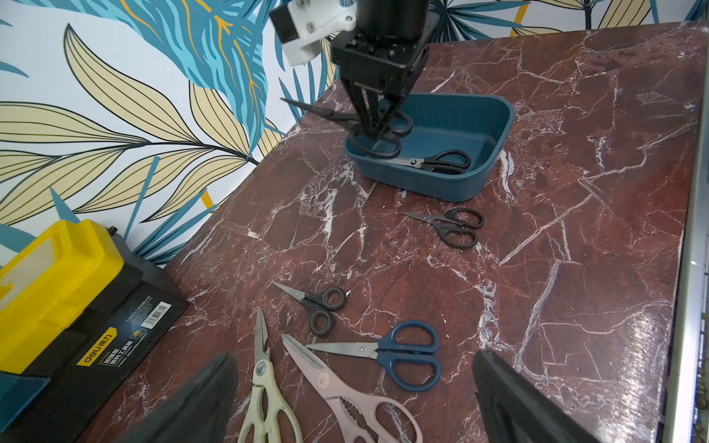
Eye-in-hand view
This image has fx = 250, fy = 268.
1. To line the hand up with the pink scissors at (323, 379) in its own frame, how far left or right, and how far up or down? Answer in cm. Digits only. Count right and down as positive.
[-3.6, 20.0]
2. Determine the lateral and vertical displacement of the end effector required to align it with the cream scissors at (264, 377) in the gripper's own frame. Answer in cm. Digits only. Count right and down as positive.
[-11.4, 22.1]
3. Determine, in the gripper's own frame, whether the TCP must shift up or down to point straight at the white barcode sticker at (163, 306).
down
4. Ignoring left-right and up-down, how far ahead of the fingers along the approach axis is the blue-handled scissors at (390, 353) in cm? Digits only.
12.6
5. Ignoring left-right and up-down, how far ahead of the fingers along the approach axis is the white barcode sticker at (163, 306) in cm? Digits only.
24.0
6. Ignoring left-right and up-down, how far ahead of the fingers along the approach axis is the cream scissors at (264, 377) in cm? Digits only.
13.4
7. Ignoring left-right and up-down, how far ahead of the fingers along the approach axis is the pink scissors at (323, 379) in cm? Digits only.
11.9
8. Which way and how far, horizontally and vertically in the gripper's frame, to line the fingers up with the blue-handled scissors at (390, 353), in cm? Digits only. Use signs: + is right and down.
[4.1, 16.7]
